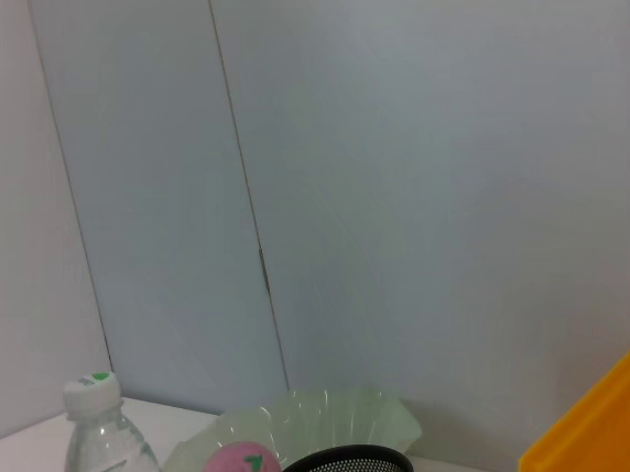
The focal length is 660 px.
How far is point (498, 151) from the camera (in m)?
0.492
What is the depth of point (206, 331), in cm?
80.4
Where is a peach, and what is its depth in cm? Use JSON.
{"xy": [241, 471], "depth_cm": 53.7}
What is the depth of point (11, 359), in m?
0.904
